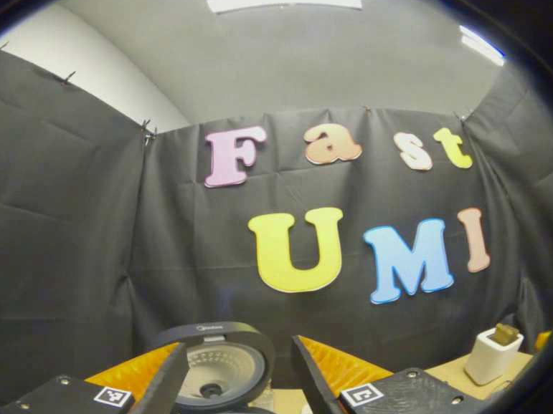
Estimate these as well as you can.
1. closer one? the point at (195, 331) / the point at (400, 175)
point at (195, 331)
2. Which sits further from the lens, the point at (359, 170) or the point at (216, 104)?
point at (216, 104)
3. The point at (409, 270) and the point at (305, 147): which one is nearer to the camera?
point at (409, 270)
